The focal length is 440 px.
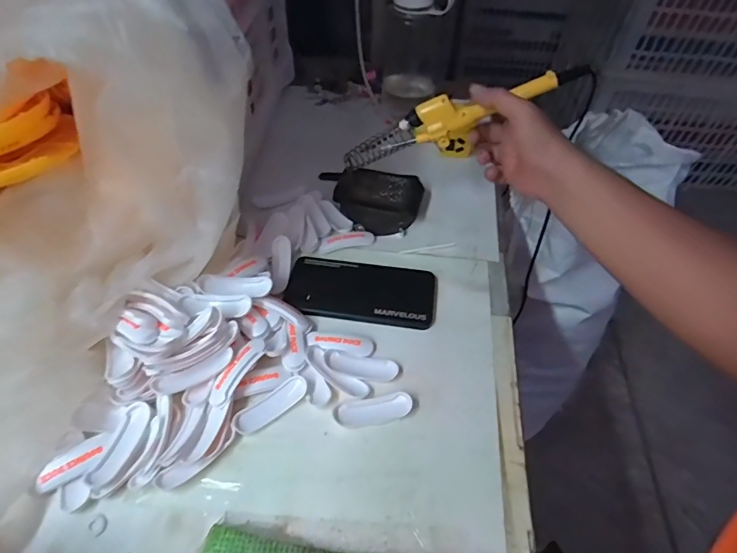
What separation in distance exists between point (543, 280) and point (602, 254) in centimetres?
30.8

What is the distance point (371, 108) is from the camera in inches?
28.80

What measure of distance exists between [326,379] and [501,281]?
0.764ft

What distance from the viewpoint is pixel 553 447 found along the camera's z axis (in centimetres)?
108.5

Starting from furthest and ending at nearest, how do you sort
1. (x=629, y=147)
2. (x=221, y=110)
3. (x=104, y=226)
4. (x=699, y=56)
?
(x=699, y=56)
(x=629, y=147)
(x=104, y=226)
(x=221, y=110)

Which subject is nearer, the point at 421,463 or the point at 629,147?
the point at 421,463

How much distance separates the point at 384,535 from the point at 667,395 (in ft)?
3.64

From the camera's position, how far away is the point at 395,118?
717 millimetres

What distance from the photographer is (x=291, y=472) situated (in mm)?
369

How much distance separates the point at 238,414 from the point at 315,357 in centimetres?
8.5

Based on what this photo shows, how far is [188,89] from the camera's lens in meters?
0.29

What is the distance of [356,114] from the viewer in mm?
740

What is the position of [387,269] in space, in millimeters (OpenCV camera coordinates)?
(22, -8, 506)

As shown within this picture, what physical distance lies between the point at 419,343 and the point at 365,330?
2.23 inches

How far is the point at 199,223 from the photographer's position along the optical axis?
14.90 inches

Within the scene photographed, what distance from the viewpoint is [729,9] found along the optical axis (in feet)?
4.24

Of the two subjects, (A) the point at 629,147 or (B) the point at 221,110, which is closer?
(B) the point at 221,110

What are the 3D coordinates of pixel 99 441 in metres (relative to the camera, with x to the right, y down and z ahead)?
(-0.229, 0.141, 0.373)

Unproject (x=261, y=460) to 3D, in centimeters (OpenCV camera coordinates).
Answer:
(-9.1, 15.8, 37.5)

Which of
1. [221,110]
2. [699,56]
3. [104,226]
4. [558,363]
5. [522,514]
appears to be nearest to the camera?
[221,110]

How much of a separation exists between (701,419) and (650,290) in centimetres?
99.0

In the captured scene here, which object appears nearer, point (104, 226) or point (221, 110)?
point (221, 110)

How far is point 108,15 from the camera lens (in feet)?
0.82
